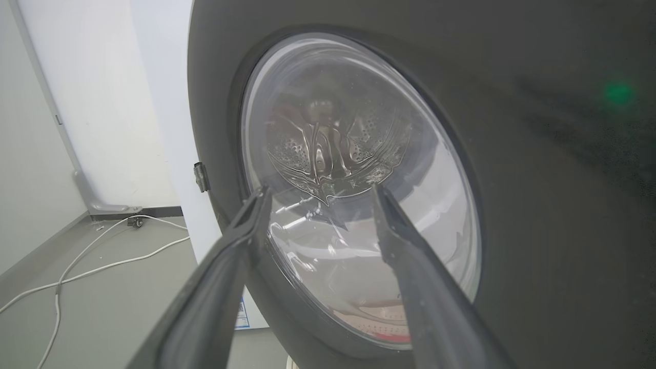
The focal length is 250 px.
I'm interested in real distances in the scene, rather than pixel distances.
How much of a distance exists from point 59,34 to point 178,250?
83.0 cm

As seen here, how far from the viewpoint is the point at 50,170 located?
86.8cm

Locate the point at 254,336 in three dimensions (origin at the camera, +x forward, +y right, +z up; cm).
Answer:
(60.7, -17.4, -39.1)

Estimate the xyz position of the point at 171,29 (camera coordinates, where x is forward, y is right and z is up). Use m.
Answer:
(0.338, -0.212, 0.204)

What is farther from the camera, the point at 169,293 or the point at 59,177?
the point at 59,177

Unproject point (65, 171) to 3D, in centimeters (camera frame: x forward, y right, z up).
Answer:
(93.1, -100.6, 2.2)

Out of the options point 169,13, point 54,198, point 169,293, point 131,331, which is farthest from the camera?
point 54,198

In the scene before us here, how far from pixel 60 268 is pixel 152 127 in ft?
1.92

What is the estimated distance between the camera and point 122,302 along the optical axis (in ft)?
2.34

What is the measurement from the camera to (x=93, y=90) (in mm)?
861

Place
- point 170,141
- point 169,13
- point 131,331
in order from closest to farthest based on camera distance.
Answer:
point 169,13
point 170,141
point 131,331

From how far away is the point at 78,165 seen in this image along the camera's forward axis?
3.181 ft

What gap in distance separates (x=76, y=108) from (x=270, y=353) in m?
1.07

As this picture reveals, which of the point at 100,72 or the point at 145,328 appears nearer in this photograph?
the point at 145,328

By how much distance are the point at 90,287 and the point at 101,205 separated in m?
0.41

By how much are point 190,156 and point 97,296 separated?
27.38 inches

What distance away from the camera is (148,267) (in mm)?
843

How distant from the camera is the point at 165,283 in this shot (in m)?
0.78

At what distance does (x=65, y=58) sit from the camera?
80.9cm

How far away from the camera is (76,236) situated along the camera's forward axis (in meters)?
0.97

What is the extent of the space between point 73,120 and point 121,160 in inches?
8.27

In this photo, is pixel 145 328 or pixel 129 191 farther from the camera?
pixel 129 191

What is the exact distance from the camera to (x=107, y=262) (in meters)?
0.86
